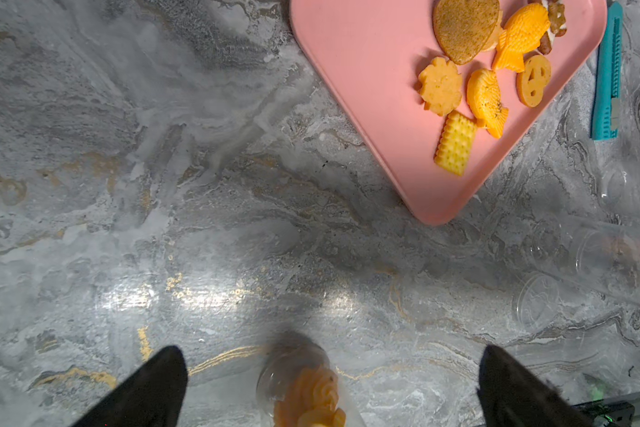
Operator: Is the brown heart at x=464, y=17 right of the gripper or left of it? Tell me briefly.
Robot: Right, judging by the image.
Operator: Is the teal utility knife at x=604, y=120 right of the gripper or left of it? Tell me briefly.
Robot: Right, judging by the image.
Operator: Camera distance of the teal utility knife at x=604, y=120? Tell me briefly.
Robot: 35.2 centimeters.
